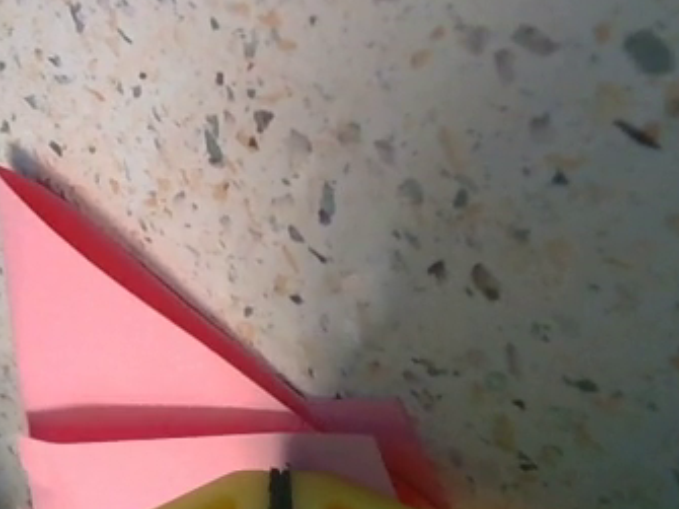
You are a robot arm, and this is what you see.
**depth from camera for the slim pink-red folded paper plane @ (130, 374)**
approximately 0.116 m

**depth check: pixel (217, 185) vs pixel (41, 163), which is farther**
pixel (41, 163)

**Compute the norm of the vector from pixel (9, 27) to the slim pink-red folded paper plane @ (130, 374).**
approximately 0.052 m

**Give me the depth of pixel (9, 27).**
approximately 0.105 m

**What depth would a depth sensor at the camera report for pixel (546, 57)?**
approximately 0.058 m

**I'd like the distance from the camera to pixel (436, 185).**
approximately 0.070 m

